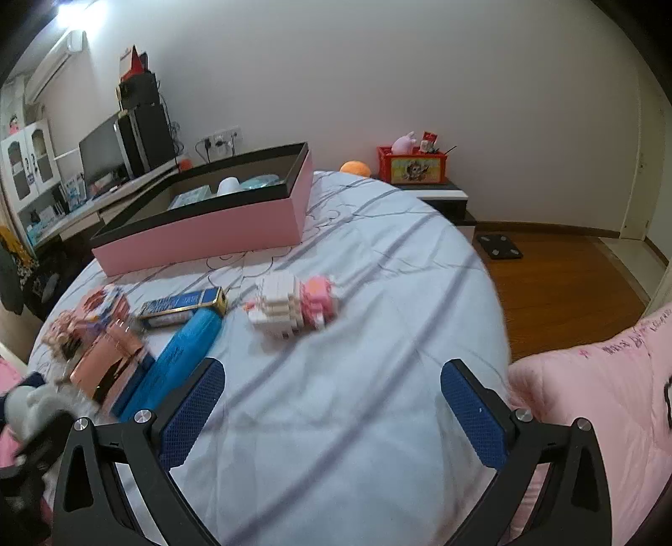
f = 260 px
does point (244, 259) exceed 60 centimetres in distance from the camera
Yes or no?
No
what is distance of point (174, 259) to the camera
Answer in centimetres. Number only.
24.2
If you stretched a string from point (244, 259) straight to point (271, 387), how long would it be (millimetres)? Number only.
134
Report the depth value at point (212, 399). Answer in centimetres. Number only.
9.4
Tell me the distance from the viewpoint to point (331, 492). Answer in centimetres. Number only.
8.1
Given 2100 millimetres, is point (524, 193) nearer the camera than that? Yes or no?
Yes
